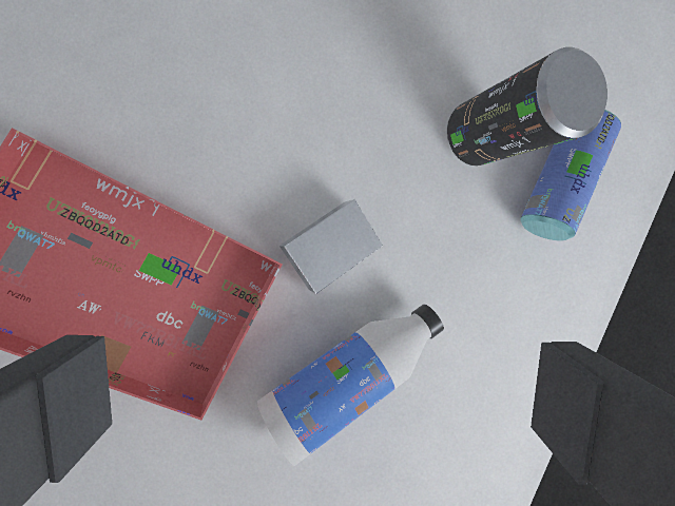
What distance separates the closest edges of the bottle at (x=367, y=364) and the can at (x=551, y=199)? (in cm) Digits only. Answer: 14.5
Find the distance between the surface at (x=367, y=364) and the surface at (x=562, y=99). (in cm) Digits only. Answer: 24.7
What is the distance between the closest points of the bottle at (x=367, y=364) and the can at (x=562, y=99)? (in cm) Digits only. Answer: 15.0
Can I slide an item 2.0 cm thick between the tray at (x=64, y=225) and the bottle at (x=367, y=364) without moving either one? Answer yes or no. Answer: Yes
